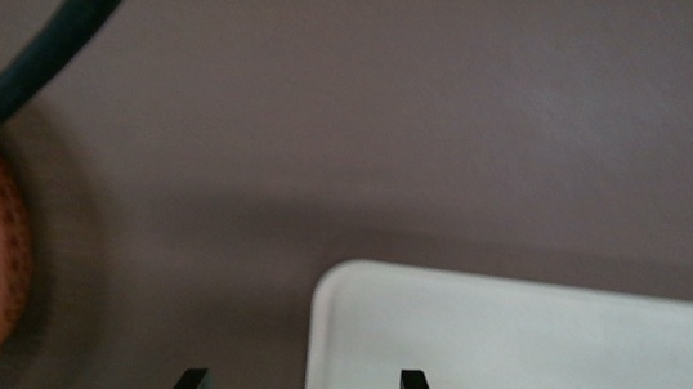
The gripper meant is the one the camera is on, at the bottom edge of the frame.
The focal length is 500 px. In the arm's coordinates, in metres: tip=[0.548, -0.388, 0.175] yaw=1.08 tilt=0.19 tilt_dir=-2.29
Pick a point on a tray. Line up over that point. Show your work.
Tray: at (548, 349)
Where the gripper would land: (373, 275)
Gap right in the picture: about 0.113 m
Gap up in the picture: about -0.045 m
Picture right, in the arm's axes = (cos(yaw), sin(yaw)) = (cos(1.08), sin(1.08)) = (0.471, 0.882)
Picture up, in the arm's axes = (-sin(yaw), cos(yaw)) = (-0.882, 0.471)
Move = gap right * picture right + gap up * picture up = 0.113 * (0.471, 0.882) + (-0.045) * (-0.882, 0.471) = (0.093, 0.078) m
New position = tip + move = (0.548, -0.388) + (0.093, 0.078) = (0.641, -0.310) m
Distance to move = sqrt(0.093^2 + 0.078^2) = 0.121 m
Lined up to begin with (within 0.02 m)? 0.121 >= 0.02, so no
